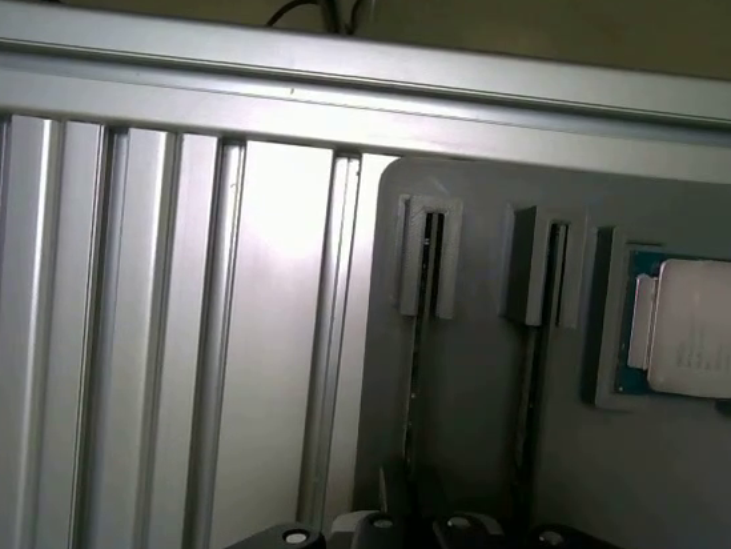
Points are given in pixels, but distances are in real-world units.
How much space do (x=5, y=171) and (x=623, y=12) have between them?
1.145 m

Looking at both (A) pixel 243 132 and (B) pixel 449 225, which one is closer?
(B) pixel 449 225

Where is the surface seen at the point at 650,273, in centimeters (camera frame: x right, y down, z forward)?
(8.8, 0.0, 16.0)

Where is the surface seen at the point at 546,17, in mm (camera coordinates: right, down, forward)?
(350, -495, 1014)

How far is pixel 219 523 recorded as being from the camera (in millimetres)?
184

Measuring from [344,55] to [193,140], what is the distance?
5.8 centimetres

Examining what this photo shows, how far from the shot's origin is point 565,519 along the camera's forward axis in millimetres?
173

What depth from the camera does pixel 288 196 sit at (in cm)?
18.1

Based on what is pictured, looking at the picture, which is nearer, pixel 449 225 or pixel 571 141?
pixel 449 225

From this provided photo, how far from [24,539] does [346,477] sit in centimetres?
11.9

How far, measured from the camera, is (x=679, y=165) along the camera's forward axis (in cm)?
17.6

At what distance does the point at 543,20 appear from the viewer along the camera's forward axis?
1.014 metres

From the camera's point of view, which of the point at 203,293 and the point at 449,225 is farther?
the point at 203,293

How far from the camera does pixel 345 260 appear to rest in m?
0.183

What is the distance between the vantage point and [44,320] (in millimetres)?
183

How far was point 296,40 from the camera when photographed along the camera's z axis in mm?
176

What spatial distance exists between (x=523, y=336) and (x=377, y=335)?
0.048 m

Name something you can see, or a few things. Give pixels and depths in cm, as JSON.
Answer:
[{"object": "ram", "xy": [413, 359], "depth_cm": 16.8}, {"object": "processor chip", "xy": [710, 331], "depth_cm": 15.8}, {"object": "grey tray", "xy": [635, 493], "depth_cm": 17.3}, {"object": "ribbed metal table", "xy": [144, 333], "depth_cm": 18.3}]
